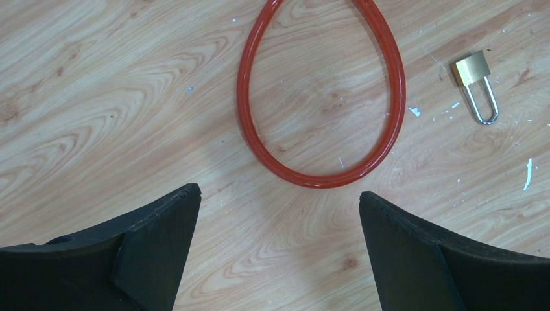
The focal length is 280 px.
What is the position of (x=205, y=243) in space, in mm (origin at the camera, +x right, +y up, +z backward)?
(-79, -90, -296)

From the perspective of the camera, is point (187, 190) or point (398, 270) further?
point (187, 190)

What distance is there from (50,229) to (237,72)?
10.25 inches

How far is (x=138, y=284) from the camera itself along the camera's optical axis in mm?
87

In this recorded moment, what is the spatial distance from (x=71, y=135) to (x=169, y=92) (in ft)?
0.370

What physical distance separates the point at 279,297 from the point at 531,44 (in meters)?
0.371

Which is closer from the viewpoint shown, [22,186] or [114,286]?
[114,286]

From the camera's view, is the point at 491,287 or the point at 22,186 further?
the point at 22,186

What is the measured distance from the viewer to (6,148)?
0.290 metres

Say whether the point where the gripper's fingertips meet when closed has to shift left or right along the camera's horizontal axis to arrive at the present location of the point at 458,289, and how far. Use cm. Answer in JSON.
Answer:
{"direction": "right", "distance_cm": 4.3}

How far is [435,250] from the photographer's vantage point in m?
0.075

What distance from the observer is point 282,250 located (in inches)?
11.67

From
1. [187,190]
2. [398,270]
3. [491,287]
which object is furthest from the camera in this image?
[187,190]

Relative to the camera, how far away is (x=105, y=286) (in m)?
0.071

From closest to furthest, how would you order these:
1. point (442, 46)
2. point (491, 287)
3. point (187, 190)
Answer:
point (491, 287) < point (187, 190) < point (442, 46)

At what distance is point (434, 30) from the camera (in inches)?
11.13

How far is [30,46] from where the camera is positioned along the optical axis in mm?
284

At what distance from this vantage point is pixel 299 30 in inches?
11.15

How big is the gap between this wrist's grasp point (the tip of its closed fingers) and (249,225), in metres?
0.158

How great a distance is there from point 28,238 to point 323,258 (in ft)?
1.037

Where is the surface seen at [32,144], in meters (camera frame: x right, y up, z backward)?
(-0.260, 0.014, -0.290)

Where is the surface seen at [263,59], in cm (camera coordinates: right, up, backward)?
(-1.7, 10.0, -28.5)

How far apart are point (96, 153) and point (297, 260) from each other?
240mm

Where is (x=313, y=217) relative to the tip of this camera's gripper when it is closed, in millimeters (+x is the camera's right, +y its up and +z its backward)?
(36, -43, -145)

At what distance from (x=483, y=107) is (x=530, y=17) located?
100 millimetres

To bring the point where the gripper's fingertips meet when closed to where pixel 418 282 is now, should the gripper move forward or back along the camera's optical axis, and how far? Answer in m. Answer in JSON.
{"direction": "back", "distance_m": 0.065}

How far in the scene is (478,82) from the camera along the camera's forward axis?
0.286 m
